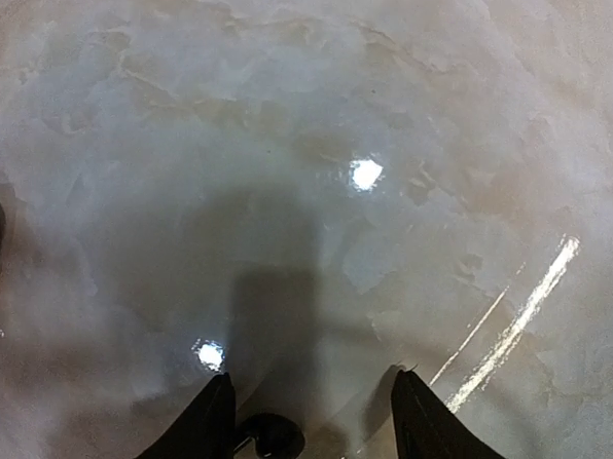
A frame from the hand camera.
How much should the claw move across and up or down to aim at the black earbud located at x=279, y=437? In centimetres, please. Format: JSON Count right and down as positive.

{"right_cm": -1.1, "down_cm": 1.6}

